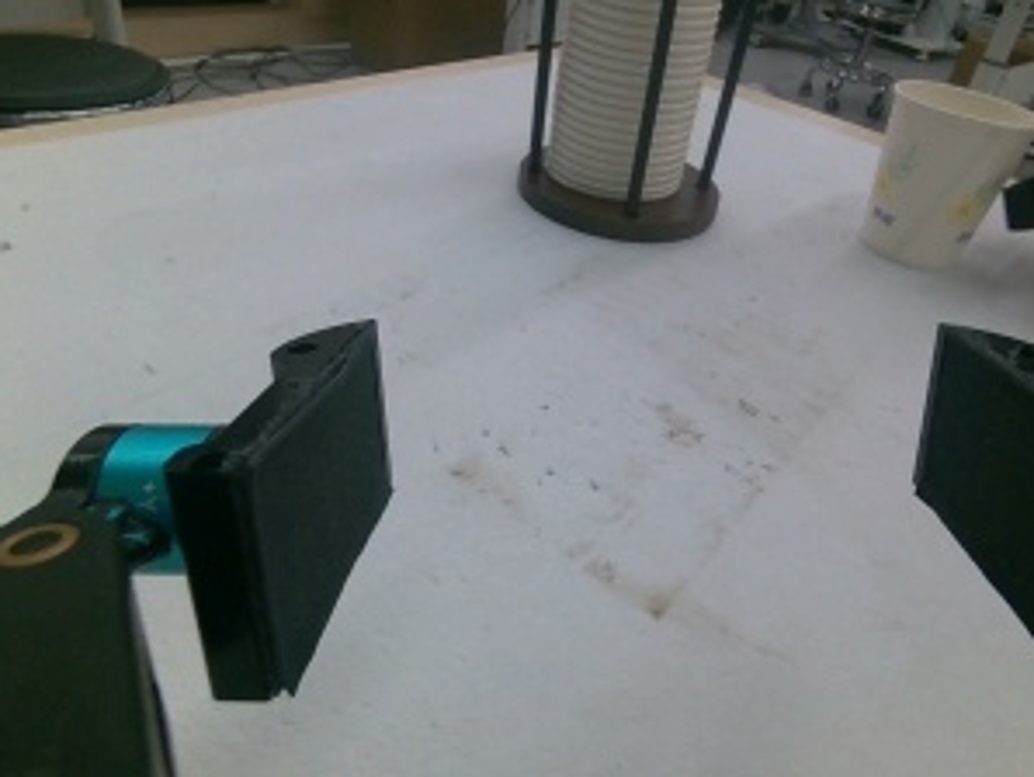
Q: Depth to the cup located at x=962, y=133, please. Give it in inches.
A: 13.9
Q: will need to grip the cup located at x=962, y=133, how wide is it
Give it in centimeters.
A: 5.8
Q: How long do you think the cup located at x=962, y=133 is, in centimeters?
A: 9.5
